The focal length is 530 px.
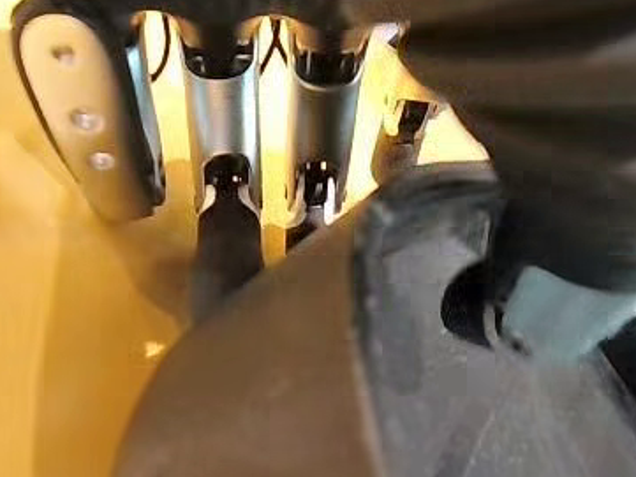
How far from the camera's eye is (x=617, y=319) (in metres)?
0.079

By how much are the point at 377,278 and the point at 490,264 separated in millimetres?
39

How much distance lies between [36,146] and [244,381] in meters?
0.077

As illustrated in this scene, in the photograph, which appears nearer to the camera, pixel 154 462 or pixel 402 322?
pixel 154 462

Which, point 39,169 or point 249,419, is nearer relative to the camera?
point 249,419

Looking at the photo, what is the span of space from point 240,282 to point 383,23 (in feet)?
0.178

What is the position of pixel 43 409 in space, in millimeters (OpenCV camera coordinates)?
(-49, 30, 89)

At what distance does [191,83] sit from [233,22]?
3.0cm

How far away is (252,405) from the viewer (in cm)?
6.0

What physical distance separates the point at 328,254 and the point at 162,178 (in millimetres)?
63

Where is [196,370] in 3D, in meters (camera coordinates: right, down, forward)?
(-0.017, 0.019, 0.073)

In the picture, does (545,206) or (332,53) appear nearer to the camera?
(545,206)

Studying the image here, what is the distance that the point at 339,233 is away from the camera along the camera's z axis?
66mm

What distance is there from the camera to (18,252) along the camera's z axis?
0.319ft

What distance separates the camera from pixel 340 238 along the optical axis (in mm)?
65

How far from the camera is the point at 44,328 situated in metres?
0.095

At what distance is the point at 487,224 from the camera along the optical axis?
0.096 metres

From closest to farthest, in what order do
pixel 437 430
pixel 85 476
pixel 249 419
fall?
1. pixel 249 419
2. pixel 85 476
3. pixel 437 430

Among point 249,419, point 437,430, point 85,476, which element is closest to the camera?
point 249,419

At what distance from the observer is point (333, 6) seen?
7.2 cm

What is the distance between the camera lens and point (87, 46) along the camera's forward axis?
0.254 feet

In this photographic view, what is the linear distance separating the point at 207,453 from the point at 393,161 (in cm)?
10.7

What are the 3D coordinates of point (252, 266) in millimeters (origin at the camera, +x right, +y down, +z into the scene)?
(-14, 6, 111)
